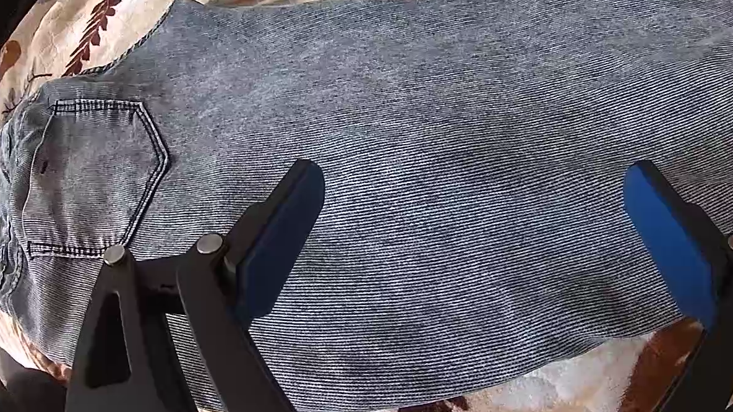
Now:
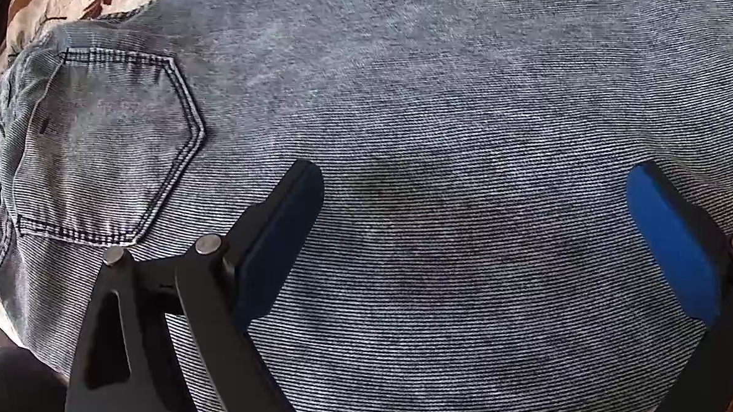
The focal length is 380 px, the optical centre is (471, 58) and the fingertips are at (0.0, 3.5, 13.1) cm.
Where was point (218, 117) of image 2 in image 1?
[178, 146]
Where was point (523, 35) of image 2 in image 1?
[403, 57]
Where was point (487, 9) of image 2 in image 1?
[377, 37]
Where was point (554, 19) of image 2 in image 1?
[433, 39]
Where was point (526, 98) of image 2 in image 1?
[398, 109]
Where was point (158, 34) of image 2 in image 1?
[129, 84]
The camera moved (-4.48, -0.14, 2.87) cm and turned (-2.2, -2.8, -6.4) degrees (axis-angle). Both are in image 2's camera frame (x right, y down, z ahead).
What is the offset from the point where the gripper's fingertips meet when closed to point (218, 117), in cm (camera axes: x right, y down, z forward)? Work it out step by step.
Match in image 1: (178, 146)
Lens distortion: too large to triangulate
Estimated depth ≈ 13.6 cm
Right of the camera ≈ -10.9 cm
Down from the camera ≈ 2.6 cm
From the fingertips = (right, down, depth) - fingertips = (-10.9, 2.6, 13.6) - (0.0, 3.5, 13.1) = (-10.9, -0.9, 0.5) cm
Between the fingers? no
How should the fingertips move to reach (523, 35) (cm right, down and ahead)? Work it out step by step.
Match in image 1: (403, 57)
Lens distortion: small
Without the rotation = (403, 57) rotated by (2.2, 2.8, 6.4) degrees = (423, 36)
Shift in x = 423 - 523 = -100 px
Pixels from centre = 423 - 471 = -48 px
Depth = (focal length × move right - pixels from centre × move ahead) / shift = (380 × (-4.48) - (-48) × 2.87) / (-100) = (-1702.4 - (-137.76)) / (-100) = -1564.64 / (-100) = 15.6 cm
Right of the camera = (x - centre x) × depth / focal length = (523 - 471) × 15.6 / 380 = 2.1 cm
Down from the camera = (y - centre y) × depth / focal length = (35 - 58) × 15.6 / 380 = -0.9 cm
From the fingertips = (right, down, depth) - fingertips = (2.1, -0.9, 15.6) - (0.0, 3.5, 13.1) = (2.1, -4.4, 2.5) cm
Between the fingers? no
